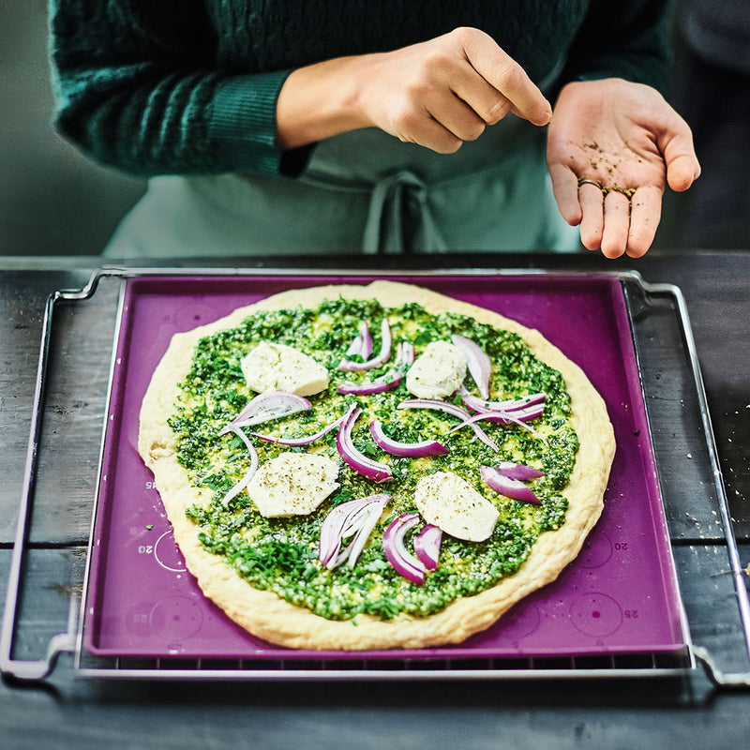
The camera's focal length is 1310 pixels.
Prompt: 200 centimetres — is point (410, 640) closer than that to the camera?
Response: Yes.

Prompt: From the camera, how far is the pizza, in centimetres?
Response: 87.7 centimetres.

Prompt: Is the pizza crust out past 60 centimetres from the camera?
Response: Yes.

